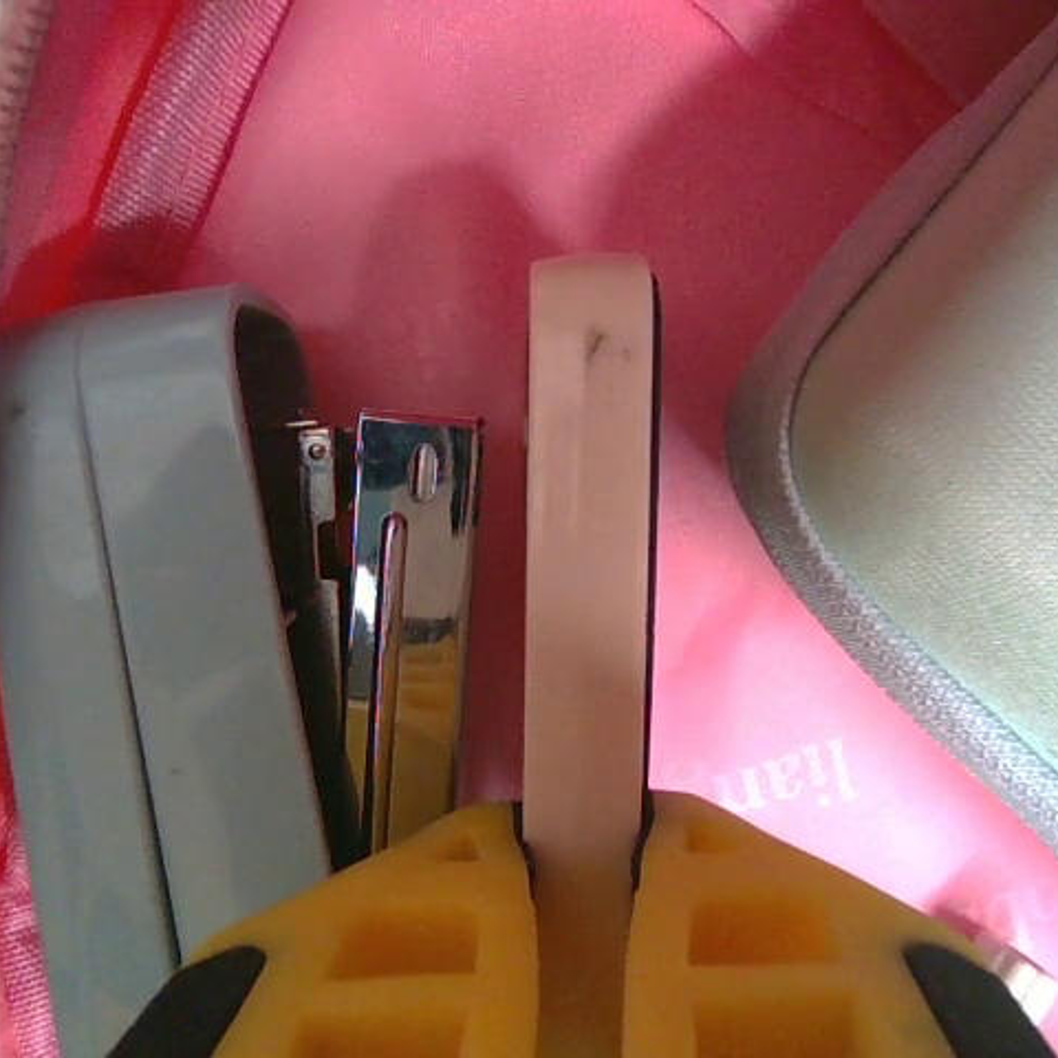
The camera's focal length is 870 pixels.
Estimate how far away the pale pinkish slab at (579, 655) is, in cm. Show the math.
Physical span ≈ 1.2 cm
Opposite edges: (525, 655), (651, 657)
Span in the image = √((651 − 525)² + (657 − 655)²) = 126 px
Depth = focal length × physical span / span in the image = 870 × 1.2 / 126 = 8.3 cm
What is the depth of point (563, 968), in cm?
8.1
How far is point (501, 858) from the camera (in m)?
0.077
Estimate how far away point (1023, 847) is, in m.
0.129
